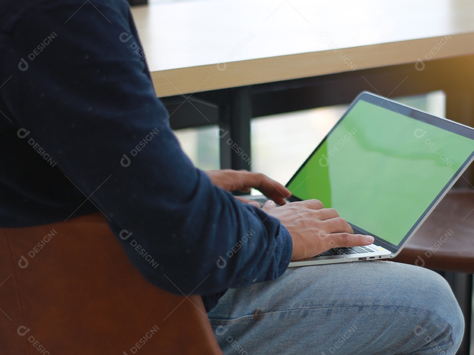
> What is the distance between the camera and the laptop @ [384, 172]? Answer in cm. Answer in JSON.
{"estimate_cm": 122.7}
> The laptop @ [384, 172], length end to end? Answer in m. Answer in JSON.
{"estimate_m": 0.290}
